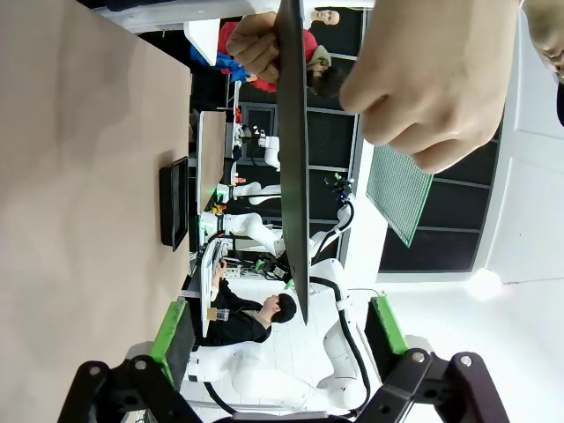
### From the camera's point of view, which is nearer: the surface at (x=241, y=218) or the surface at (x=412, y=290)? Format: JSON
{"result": "surface at (x=241, y=218)"}

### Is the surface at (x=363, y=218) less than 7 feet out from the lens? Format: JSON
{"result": false}

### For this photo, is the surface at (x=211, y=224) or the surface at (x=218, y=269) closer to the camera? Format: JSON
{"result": "surface at (x=211, y=224)"}

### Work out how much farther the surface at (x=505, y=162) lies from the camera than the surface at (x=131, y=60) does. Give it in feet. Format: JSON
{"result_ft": 14.3}

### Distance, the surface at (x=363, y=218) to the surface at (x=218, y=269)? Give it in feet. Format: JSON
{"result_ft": 10.0}

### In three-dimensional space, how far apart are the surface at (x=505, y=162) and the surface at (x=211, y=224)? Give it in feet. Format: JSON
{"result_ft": 17.8}

